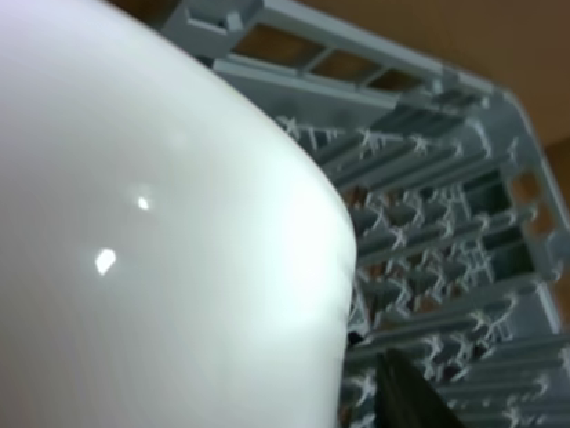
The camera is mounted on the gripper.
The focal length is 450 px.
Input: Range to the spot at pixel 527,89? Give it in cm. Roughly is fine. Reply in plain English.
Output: The picture puts the spot at pixel 527,89 at a depth of 40 centimeters.
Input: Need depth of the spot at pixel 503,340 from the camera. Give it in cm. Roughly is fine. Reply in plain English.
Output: The depth at the spot at pixel 503,340 is 40 centimeters.
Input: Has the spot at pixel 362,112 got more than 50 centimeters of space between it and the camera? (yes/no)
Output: no
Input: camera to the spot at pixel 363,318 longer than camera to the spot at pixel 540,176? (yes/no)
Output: no
